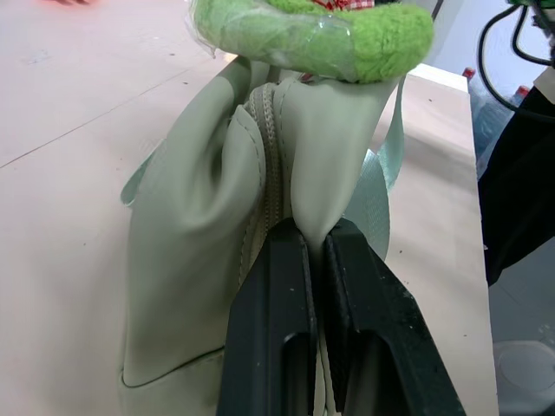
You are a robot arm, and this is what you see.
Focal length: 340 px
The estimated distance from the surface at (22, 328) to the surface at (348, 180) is 7 inches.
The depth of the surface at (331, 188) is 3 inches.
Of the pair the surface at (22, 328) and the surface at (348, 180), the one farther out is the surface at (22, 328).
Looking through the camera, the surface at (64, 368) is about 6 inches away.
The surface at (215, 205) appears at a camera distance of 3 inches.
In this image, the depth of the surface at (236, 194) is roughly 3 inches.
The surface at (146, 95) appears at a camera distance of 15 inches.
